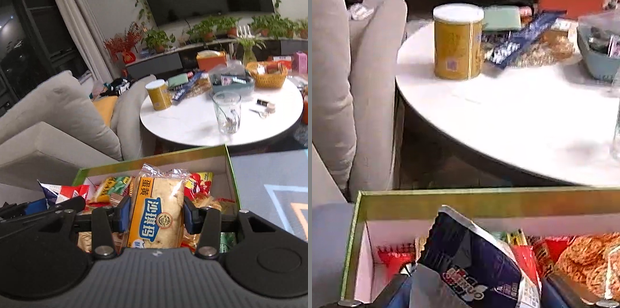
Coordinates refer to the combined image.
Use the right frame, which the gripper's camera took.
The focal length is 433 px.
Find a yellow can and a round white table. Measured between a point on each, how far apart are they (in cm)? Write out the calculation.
Yellow can: at (456, 40), depth ≈ 67.9 cm
Round white table: at (559, 126), depth ≈ 62.9 cm
Difference in the image plane ≈ 21.6 cm
Depth difference = 67.9 − 62.9 = 5.0 cm
Distance = √(difference in the image plane² + depth difference²) = √(21.6² + 5.0²) = 22.2 cm
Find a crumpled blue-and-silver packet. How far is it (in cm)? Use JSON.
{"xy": [474, 289], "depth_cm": 12.6}
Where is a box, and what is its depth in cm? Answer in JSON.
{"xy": [532, 203], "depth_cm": 26.9}
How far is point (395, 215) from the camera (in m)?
0.267
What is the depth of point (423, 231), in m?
0.276
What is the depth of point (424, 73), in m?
0.744
